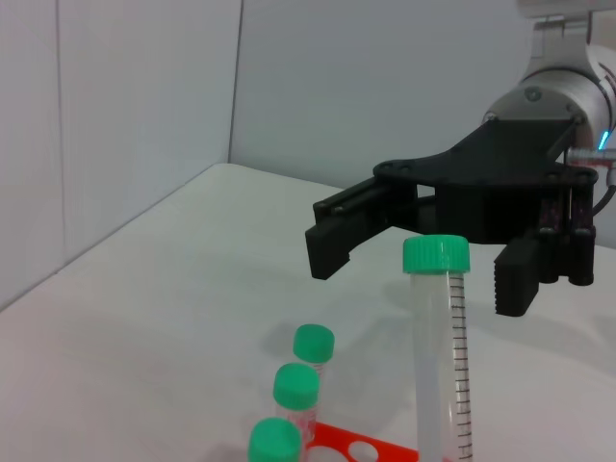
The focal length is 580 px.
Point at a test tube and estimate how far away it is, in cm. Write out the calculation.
Pixel: (274, 437)
Opposite edges: (250, 439), (300, 439)
Apparent size = 300 − 250 = 50 px
Physical size ≈ 2.0 cm
Distance = focal length × physical size / apparent size = 580 × 2.0 / 50 = 23.2 cm
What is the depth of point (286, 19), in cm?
75.1
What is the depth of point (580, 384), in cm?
49.8
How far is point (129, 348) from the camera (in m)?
0.446
